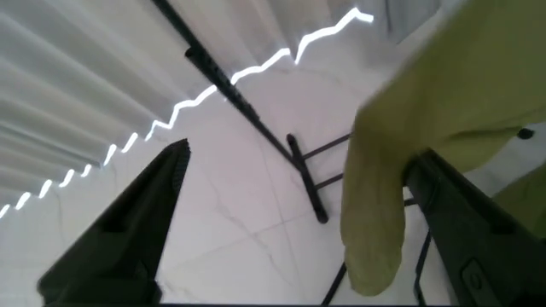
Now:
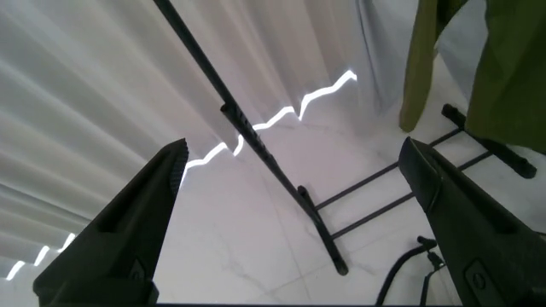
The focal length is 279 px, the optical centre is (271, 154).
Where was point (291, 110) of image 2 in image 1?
[287, 52]
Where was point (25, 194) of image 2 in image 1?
[17, 131]
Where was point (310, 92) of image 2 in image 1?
[310, 33]
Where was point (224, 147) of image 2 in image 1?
[215, 90]
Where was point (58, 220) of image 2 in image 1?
[57, 158]
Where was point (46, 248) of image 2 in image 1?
[49, 182]
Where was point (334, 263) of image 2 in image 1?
[316, 213]
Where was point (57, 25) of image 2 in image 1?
out of view
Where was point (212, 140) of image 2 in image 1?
[202, 81]
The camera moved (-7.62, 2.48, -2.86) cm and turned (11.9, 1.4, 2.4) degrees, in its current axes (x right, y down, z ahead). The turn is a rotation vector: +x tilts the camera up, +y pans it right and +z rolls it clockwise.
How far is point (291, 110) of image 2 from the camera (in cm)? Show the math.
Match in image 1: (287, 52)
Lens distortion: small
Corrected for the turn = (287, 52) rotated by (-11.9, -1.4, -2.4) degrees = (277, 114)
Shift in x = 277 - 291 = -14 px
Pixels from centre = 277 - 271 = 6 px
Depth = (focal length × move right - pixels from centre × move ahead) / shift = (279 × (-7.62) - 6 × (-2.86)) / (-14) = (-2125.98 - (-17.16)) / (-14) = -2108.82 / (-14) = 150.6 cm
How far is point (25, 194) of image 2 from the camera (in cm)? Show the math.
Match in image 1: (17, 131)
Lens distortion: small
Corrected for the turn = (17, 131) rotated by (-11.9, -1.4, -2.4) degrees = (2, 201)
Shift in x = 2 - 25 = -23 px
Pixels from centre = 2 - 271 = -269 px
Depth = (focal length × move right - pixels from centre × move ahead) / shift = (279 × (-7.62) - (-269) × (-2.86)) / (-23) = (-2125.98 - 769.34) / (-23) = -2895.32 / (-23) = 125.9 cm
